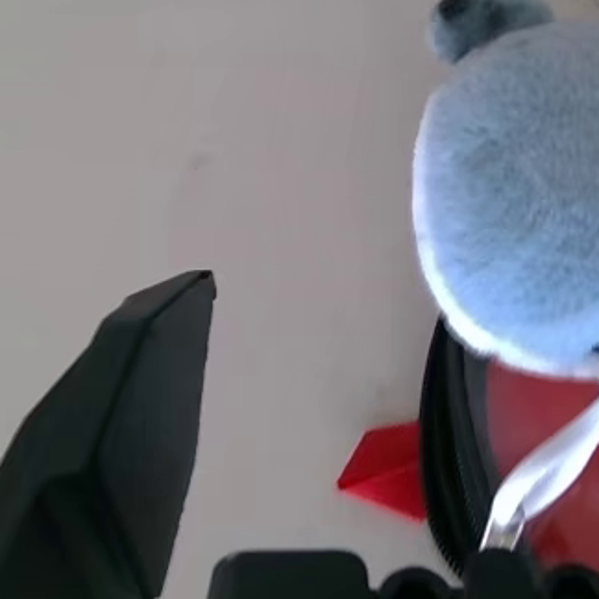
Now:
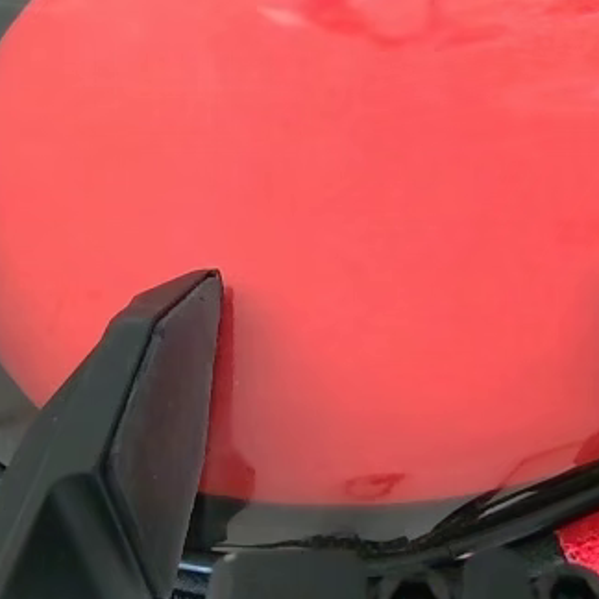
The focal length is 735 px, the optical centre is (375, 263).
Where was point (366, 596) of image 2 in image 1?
on the gripper
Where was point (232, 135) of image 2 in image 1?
out of view
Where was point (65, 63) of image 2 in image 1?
hidden
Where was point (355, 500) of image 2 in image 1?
out of view
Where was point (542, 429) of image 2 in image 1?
out of view
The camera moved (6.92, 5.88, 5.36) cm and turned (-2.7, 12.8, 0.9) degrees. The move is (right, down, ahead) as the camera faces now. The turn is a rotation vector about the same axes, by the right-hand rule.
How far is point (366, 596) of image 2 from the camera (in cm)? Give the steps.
Match in image 1: it moves with the camera, so can't triangulate
Depth by eye ~ 6.1 cm
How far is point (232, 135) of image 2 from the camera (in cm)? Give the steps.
Match in image 1: out of view, so can't triangulate
Depth by eye ~ 14.6 cm
